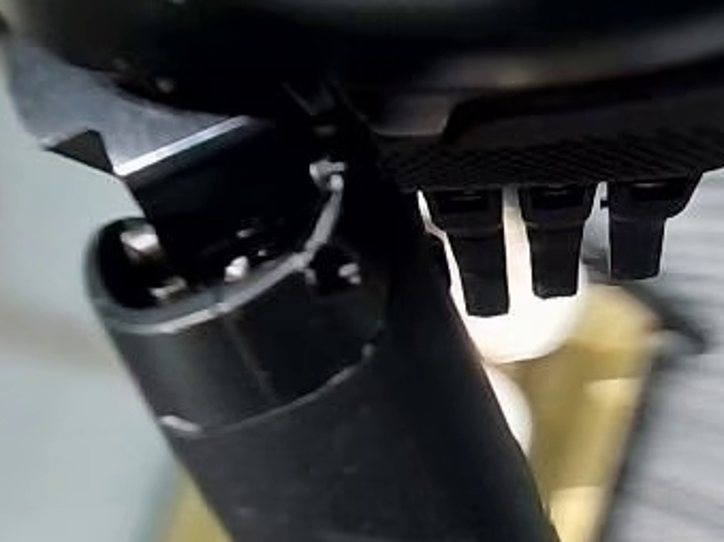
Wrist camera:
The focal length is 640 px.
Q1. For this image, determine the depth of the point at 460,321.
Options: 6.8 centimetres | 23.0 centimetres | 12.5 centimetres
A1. 6.8 centimetres

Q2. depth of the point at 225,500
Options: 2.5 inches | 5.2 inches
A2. 2.5 inches

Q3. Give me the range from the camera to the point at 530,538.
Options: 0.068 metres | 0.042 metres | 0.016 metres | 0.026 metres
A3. 0.068 metres

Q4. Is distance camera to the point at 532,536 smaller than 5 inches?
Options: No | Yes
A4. Yes

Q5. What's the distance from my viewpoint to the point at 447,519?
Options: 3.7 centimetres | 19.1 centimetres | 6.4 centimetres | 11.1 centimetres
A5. 6.4 centimetres

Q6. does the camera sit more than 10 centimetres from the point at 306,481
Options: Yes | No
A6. No

